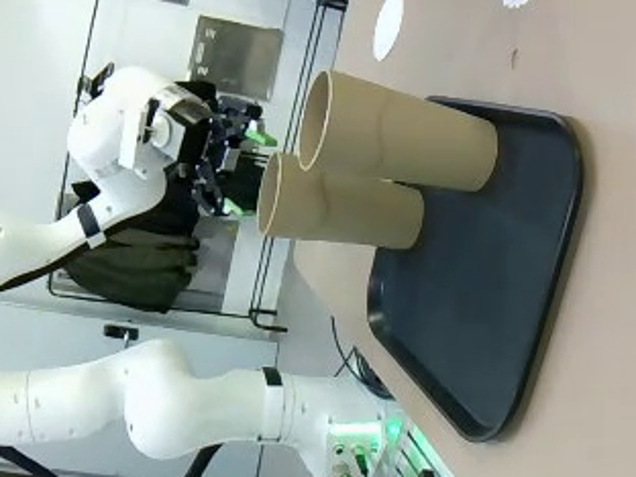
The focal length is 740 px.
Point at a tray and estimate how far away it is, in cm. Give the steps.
Location: (459, 304)
Opposite edges: (430, 396), (517, 109)
Size in the image = sqrt((517 - 430)**2 + (396 - 109)**2) = 300 px
Actual size ~ 26.4 cm
Depth = focal length * actual size / size in the image = 740 * 26.4 / 300 = 65.1 cm
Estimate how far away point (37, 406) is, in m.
0.995
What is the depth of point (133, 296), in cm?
424.8
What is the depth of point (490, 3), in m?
0.660
